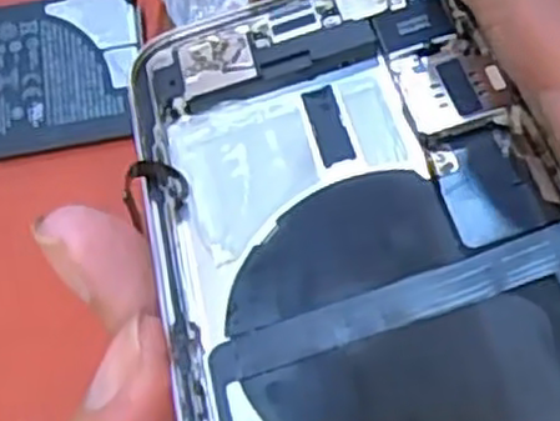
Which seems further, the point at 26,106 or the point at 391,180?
the point at 26,106

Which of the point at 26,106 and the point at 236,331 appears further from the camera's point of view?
the point at 26,106

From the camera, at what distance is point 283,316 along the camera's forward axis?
15.1 cm

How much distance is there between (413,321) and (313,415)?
0.021 m

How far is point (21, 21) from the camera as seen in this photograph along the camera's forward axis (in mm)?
242

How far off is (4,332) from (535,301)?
0.457ft

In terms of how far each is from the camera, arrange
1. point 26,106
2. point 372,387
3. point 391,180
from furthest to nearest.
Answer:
point 26,106
point 391,180
point 372,387

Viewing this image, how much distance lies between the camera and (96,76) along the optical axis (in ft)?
0.774

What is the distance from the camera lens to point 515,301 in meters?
0.143

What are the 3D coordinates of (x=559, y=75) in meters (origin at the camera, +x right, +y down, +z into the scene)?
(0.042, -0.020, 0.132)

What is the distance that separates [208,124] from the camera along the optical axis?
17.8cm

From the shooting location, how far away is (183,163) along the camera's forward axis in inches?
6.84

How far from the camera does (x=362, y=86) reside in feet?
0.574

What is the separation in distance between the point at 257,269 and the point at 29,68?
114 millimetres

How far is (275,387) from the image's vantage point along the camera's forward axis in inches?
5.70

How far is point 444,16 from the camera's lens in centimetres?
17.3

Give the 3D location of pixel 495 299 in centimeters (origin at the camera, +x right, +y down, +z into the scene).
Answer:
(3.4, 1.4, 14.4)

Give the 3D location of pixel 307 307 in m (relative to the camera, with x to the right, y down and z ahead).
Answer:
(0.005, 0.016, 0.150)

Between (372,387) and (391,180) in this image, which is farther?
(391,180)

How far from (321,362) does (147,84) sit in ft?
0.232

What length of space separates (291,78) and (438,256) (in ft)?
0.165

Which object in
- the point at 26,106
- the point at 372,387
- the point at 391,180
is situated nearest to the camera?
the point at 372,387

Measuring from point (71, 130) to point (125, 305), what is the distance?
0.318 feet
